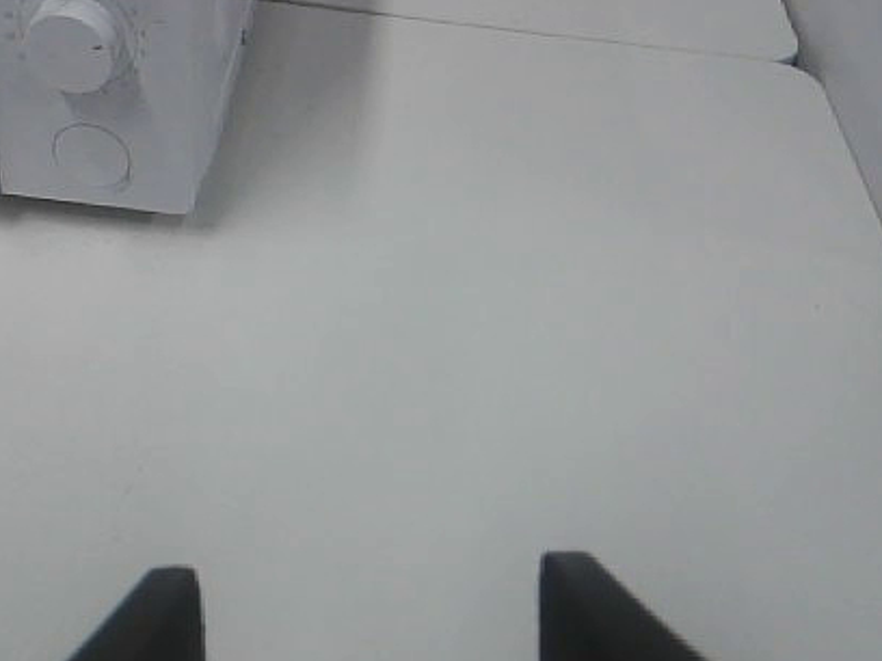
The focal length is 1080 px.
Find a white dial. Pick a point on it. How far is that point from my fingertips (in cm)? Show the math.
Where the fingertips would meet: at (361, 633), depth: about 12.0 cm
White dial: at (72, 33), depth: about 43.0 cm
Ahead = object depth - fingertip depth = 43.0 - 12.0 = 31.0 cm
Right of the fingertips: about -11.4 cm
Down from the fingertips: about -15.8 cm
Straight-line distance = sqrt(ahead^2 + right^2 + down^2) = sqrt(31.0^2 + (-11.4)^2 + (-15.8)^2) = 36.6 cm
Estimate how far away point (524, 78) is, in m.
0.65
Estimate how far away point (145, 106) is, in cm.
47.2
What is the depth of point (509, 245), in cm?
54.5
